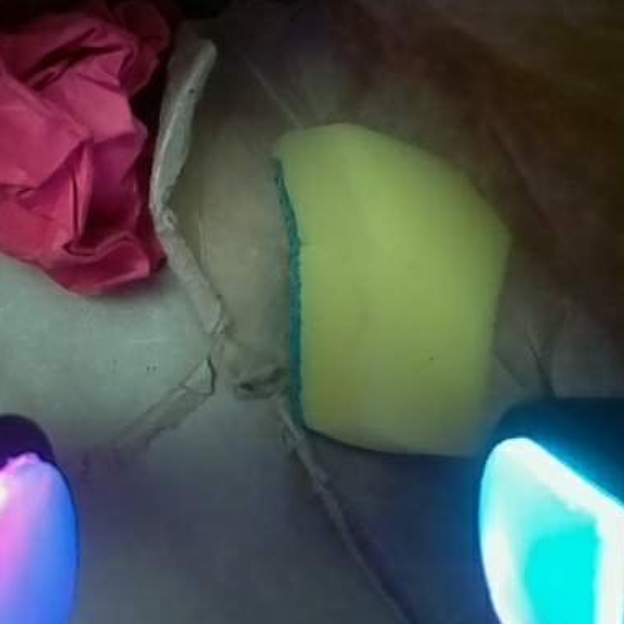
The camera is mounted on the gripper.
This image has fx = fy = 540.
Q: The green sponge — real length? Reply in plain English.
A: Estimated 0.057 m.
Q: The green sponge — how wide is it in reality? Reply in plain English.
A: I'd estimate 0.040 m.
Q: From the camera, how far is the green sponge? Reply in plain English.
A: The green sponge sits about 0.095 m away.
